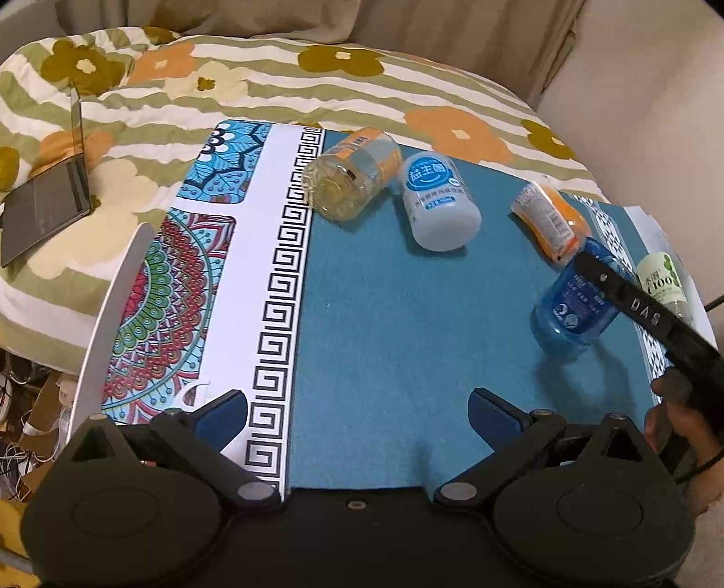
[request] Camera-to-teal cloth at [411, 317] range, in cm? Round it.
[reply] Roughly 26 centimetres.
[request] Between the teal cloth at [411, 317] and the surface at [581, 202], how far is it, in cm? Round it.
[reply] They're about 38 centimetres apart.
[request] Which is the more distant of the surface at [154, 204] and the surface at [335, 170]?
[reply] The surface at [154, 204].
